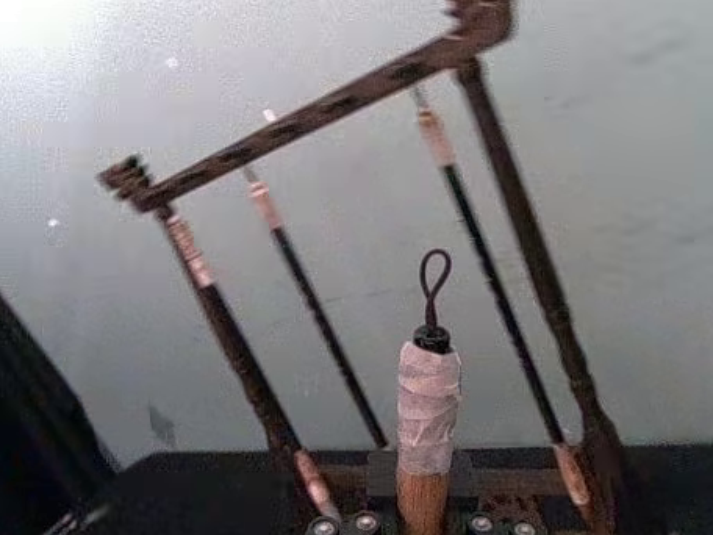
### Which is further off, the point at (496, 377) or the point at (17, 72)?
The point at (17, 72) is farther.

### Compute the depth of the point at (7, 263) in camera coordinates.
Roughly 0.953m.

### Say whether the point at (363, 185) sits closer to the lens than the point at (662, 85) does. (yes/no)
No.

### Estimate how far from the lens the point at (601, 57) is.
It's 0.380m away.

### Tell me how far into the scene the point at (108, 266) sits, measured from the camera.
Approximately 0.804m.

